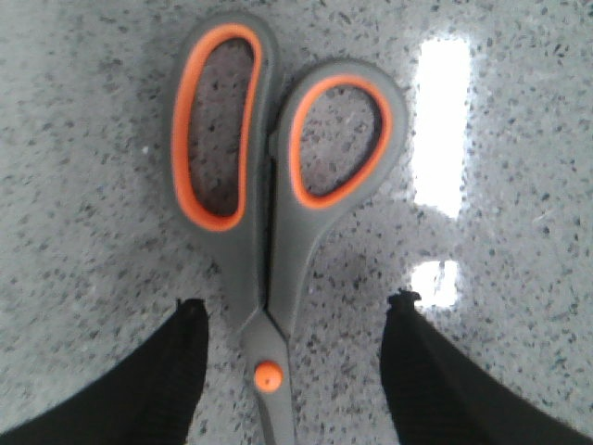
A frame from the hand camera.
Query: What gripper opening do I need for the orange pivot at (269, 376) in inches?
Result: 0.4
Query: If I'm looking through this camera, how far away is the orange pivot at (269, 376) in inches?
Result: 6.4
